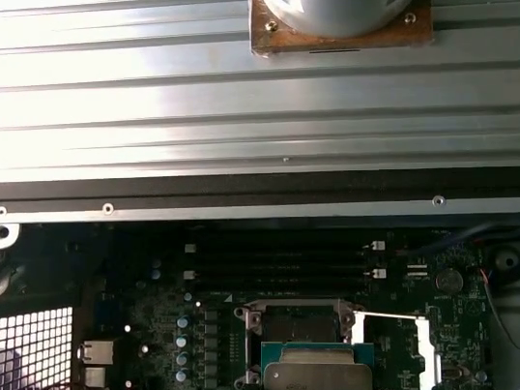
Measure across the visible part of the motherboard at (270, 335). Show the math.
Real size ≈ 30.3 cm
Edge pixels: (95, 333), (488, 338)
Size in pixels = √((488 − 95)² + (338 − 333)²) = 393 px
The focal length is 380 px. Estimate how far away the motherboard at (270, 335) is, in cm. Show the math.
Depth = focal length × real size / size in pixels = 380 × 30.3 / 393 = 29.3 cm
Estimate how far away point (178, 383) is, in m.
0.30
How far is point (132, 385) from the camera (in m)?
0.30
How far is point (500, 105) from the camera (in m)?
0.32
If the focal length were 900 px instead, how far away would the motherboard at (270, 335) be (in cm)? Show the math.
Depth = focal length × real size / size in pixels = 900 × 30.3 / 393 = 69.4 cm
